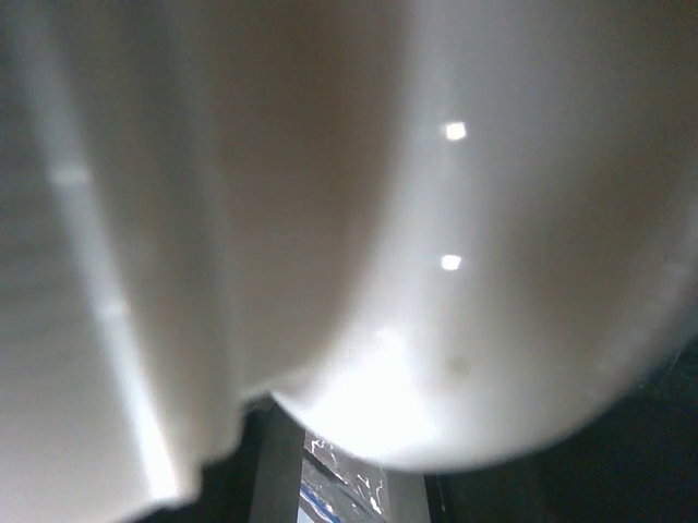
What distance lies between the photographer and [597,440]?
1.26 inches

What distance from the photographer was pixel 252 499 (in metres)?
0.06

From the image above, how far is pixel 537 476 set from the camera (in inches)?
1.22

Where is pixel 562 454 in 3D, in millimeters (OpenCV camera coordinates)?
(16, 14, 31)

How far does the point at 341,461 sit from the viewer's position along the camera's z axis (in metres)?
0.27

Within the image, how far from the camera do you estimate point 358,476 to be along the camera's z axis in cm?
26.3

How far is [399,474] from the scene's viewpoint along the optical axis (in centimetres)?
7.6

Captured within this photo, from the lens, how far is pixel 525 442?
0.03 m

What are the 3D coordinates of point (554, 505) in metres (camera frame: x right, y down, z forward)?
(0.014, 0.017, 0.029)

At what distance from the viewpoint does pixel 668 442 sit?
3.2 cm

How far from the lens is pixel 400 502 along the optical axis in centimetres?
7.4

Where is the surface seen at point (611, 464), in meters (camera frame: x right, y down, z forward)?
(0.019, 0.015, 0.031)
